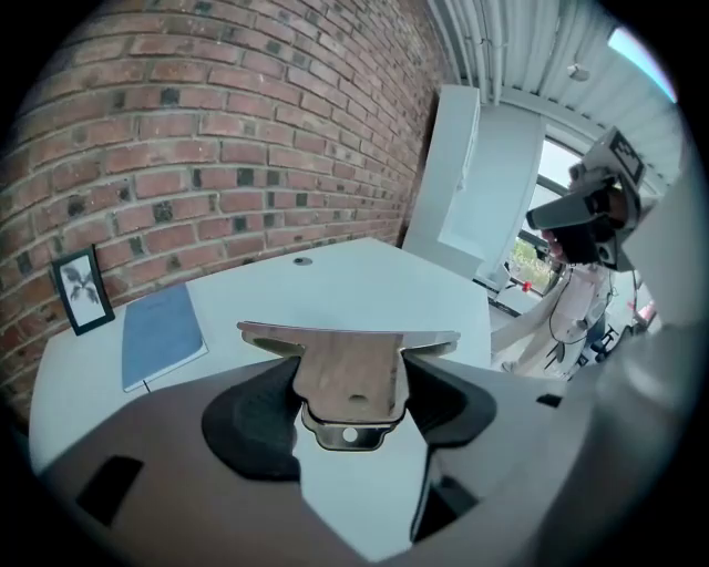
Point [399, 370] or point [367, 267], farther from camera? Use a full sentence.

As for point [399, 370] and point [367, 267], the farther away is point [367, 267].

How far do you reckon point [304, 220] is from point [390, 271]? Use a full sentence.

In the real scene, point [304, 220] and point [390, 271] are separated by 13.1 inches, point to point.

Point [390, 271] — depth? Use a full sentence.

The camera sees point [390, 271] at a depth of 21.2 inches.

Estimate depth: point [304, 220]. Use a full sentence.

The depth of point [304, 220] is 20.8 inches.

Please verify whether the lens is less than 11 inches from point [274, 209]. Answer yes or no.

no

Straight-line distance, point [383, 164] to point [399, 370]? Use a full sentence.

In the real scene, point [383, 164] and point [399, 370] are separated by 35.5 inches, point to point.

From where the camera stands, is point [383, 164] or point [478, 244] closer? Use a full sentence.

Of the two, point [383, 164] and point [478, 244], the one nearest the camera is point [383, 164].

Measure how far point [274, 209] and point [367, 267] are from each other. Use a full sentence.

Measured in 3D, the distance from point [274, 209] to point [367, 267] is 12.9 inches.

